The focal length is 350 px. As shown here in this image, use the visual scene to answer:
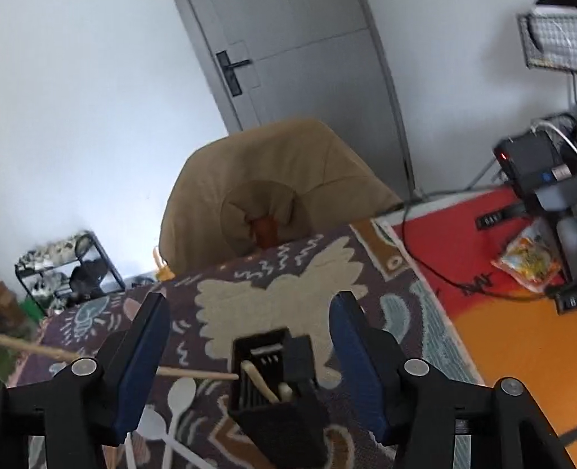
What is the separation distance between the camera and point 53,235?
1.877m

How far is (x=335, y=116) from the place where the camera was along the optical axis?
5.542 feet

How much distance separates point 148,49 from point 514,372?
1.800 metres

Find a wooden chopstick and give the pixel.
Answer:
(197,374)

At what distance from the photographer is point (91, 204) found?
5.914 ft

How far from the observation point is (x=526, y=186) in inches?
13.43

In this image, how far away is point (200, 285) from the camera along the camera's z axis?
57.9cm

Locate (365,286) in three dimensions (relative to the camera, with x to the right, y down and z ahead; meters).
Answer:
(0.104, 0.069, 0.455)

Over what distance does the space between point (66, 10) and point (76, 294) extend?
1.711 metres

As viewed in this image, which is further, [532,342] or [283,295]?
[283,295]

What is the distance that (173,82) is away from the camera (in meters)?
1.526

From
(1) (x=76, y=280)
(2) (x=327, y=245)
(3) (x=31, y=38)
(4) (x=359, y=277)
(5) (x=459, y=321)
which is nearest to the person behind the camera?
(5) (x=459, y=321)

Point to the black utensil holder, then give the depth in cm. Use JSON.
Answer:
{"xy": [279, 404], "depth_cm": 20.7}

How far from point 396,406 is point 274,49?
1696 mm

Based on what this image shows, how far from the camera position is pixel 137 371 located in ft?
0.257

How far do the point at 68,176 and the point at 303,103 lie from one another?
4.542ft

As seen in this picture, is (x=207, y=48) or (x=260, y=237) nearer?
(x=260, y=237)

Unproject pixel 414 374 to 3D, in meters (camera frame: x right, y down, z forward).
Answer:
(0.033, 0.036, 0.080)

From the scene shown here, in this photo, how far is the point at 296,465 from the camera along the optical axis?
260 mm
